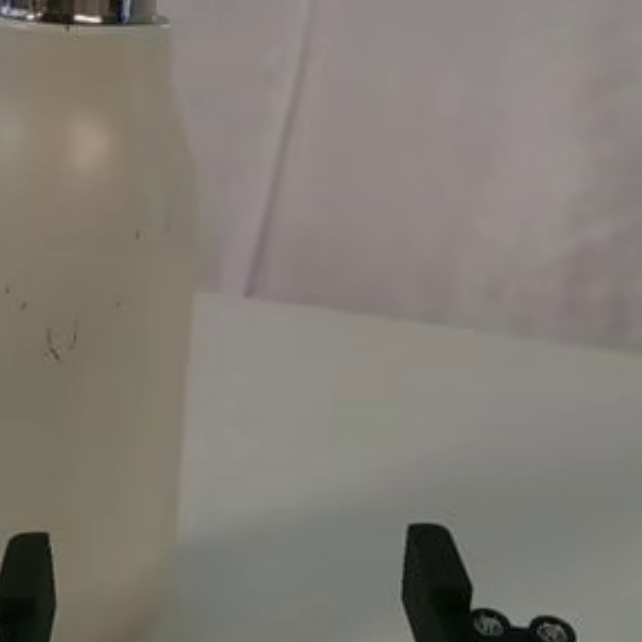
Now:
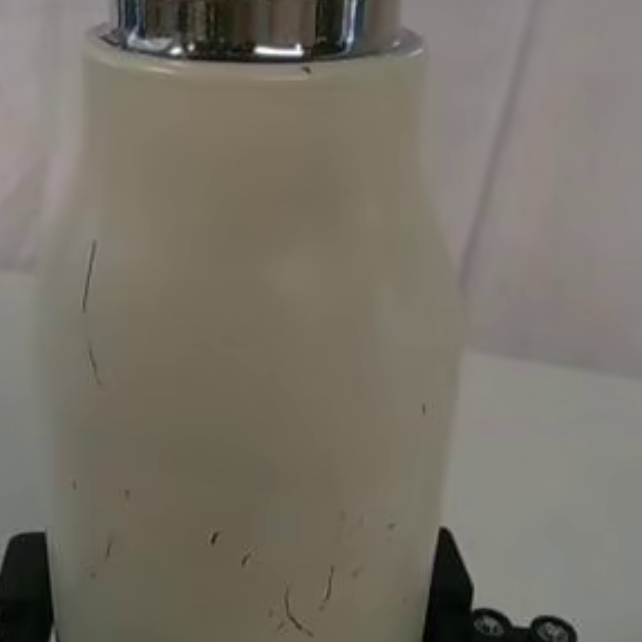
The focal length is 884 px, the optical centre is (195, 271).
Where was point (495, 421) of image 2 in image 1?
[275, 344]
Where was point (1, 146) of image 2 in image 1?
out of view
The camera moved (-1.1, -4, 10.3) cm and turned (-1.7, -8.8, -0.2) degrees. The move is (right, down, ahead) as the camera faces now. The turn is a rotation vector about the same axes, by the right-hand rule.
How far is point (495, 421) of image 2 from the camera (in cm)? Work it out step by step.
In image 1: (275, 344)
Lens distortion: small
Corrected for the turn = (275, 344) rotated by (1.7, 8.8, 0.2) degrees = (414, 320)
Disparity in y = 320 - 421 = -101 px
Pixels from centre = 320 - 271 = 49 px
Depth = (focal length * move down - pixels from centre * move ahead) / disparity = (884 * (-4) - 49 * 10.3) / (-101) = (-3536 - 504.7) / (-101) = -4040.7 / (-101) = 40.0 cm
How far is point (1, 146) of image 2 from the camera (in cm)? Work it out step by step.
In image 1: out of view, so can't triangulate
Estimated depth ≈ 58.4 cm
